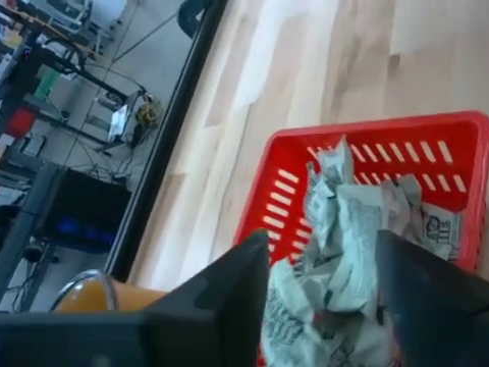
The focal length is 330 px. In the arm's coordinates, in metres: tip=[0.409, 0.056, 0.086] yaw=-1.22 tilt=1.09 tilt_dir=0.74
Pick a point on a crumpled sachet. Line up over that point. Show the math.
Crumpled sachet: pixel (343, 240)
Spot straight below the gripper: (357, 266)
Gap right in the picture ≈ -0.005 m
Gap up in the picture ≈ 0.012 m
Picture right, in the arm's axes = (cos(yaw), sin(yaw)) = (cos(-1.22), sin(-1.22)) = (0.344, -0.939)
Picture up, in the arm's axes = (-sin(yaw), cos(yaw)) = (0.939, 0.344)
Move = gap right · picture right + gap up · picture up = -0.005 · (0.344, -0.939) + 0.012 · (0.939, 0.344) = (0.010, 0.009) m
Goal = tip + move = (0.409, 0.056) + (0.010, 0.009) = (0.419, 0.065) m
Distance to move = √(0.010² + 0.009²) = 0.013 m
Lined up to begin with (within 0.02 m)? 0.013 < 0.02, so yes
